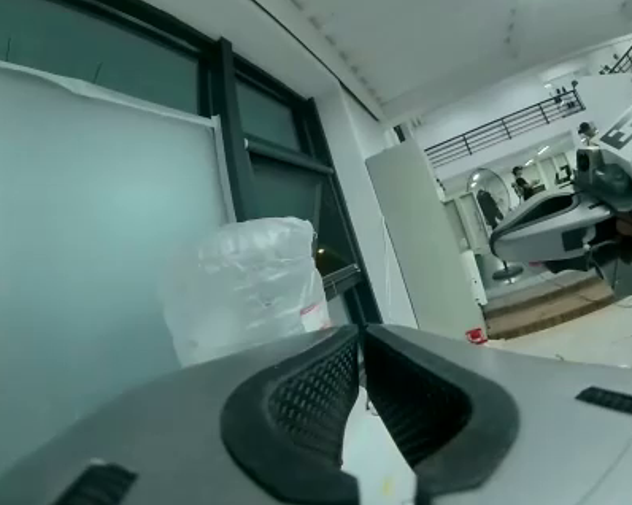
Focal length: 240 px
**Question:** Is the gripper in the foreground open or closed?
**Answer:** The gripper appears to be closed or nearly closed, with its fingertips meeting.

**Question:** Which is nearer to the camera, would you say: point (167, 302) or point (408, 99)? Tell me briefly.
**Answer:** Point (167, 302) is closer.

**Question:** What is the depth value of point (424, 75) (m)? A rough figure will do. Tell me briefly.
**Answer:** Roughly 2.1 meters from the viewpoint.

**Question:** Does the camera see the point at (248, 286) from a shorter distance than point (553, 118)?
**Answer:** Yep

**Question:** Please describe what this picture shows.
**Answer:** The picture shows a tilted view over a gripper with dark fingertips in a bright white room, with a translucent plastic bag near dark-framed windows on the left, and other robotic-looking equipment, a round mirror and an upper level with a black railing on the right.

